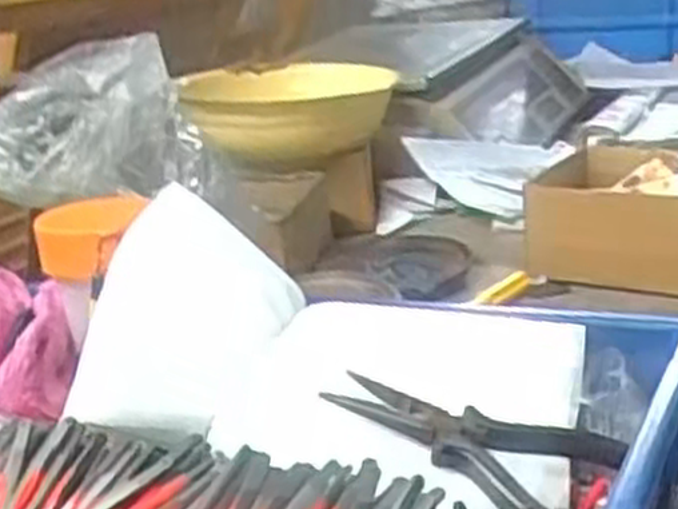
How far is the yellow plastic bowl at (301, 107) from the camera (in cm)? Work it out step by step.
Endpoints: (177, 99), (398, 81)
Real size ≈ 19.0 cm
Size in pixels = √((398 − 177)² + (99 − 81)²) = 222 px
Focal length ≈ 1050 px
Depth = focal length × real size ÷ size in pixels = 1050 × 19.0 ÷ 222 = 89.9 cm
